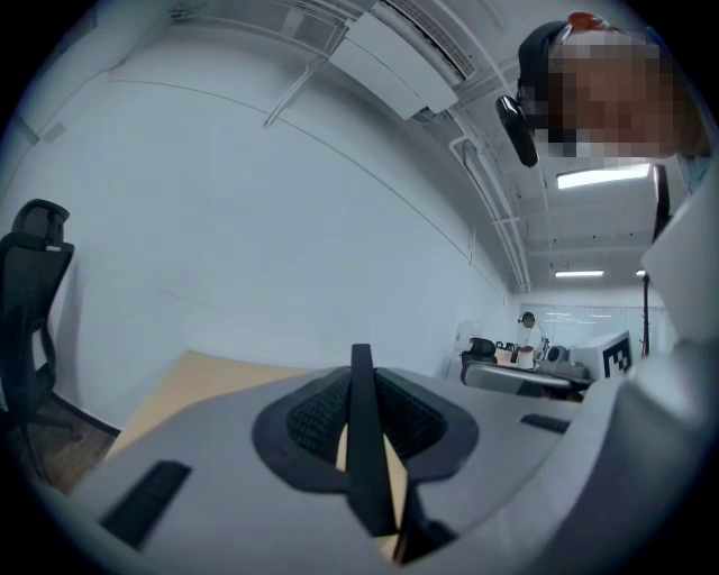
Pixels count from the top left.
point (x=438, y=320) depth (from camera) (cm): 151.9
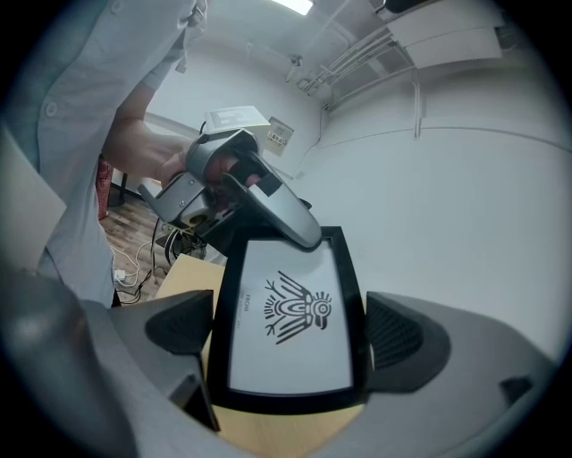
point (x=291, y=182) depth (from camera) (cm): 228.2
